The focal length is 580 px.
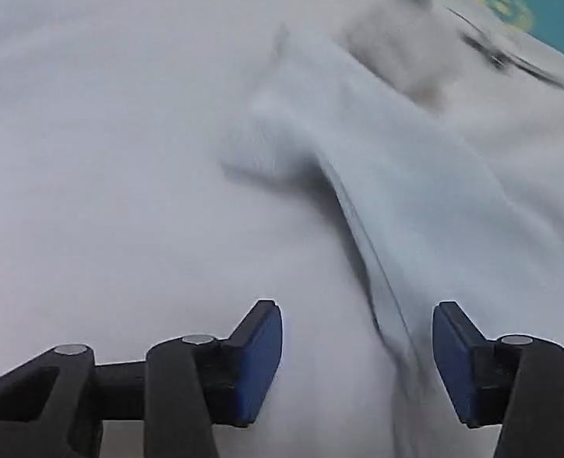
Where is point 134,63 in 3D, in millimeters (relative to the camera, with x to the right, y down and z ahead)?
(-62, -66, 228)

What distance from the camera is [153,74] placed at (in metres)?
0.226

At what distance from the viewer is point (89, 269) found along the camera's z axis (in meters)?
0.172

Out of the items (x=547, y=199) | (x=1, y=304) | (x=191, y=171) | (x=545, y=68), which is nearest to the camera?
(x=1, y=304)

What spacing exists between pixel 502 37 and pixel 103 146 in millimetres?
254

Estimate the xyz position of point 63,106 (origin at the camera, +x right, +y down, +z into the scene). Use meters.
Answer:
(-0.083, -0.044, 0.206)

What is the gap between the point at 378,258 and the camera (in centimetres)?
20.0

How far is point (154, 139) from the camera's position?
20.9cm

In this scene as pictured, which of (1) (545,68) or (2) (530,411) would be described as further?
(1) (545,68)

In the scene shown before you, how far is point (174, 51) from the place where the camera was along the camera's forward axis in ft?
0.775

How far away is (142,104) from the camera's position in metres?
0.217

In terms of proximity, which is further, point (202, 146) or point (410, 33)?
point (410, 33)

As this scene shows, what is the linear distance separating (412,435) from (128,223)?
0.371 ft

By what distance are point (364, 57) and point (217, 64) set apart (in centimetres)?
6.3

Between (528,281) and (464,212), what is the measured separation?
0.040 m

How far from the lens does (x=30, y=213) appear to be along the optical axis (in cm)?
17.7

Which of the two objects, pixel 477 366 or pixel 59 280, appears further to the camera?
pixel 59 280

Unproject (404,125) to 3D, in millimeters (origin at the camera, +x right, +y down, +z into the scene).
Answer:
(48, -40, 222)

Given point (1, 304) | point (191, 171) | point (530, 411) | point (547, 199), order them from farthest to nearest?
1. point (547, 199)
2. point (191, 171)
3. point (1, 304)
4. point (530, 411)

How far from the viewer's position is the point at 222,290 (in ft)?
0.601

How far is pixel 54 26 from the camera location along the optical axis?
229 millimetres

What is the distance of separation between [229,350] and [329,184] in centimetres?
11.7

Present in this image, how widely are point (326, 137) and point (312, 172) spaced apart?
14 millimetres
